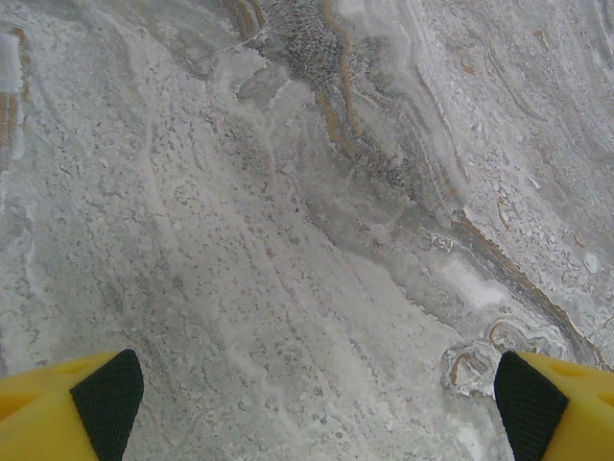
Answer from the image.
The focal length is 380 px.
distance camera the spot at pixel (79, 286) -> 11.4 centimeters or so.
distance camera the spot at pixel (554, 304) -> 18.3 centimeters or so.
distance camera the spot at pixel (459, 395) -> 15.6 centimeters or so.
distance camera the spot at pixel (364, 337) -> 14.5 centimeters or so.
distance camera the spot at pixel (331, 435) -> 13.4 centimeters or so.
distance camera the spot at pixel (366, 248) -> 15.1 centimeters or so.
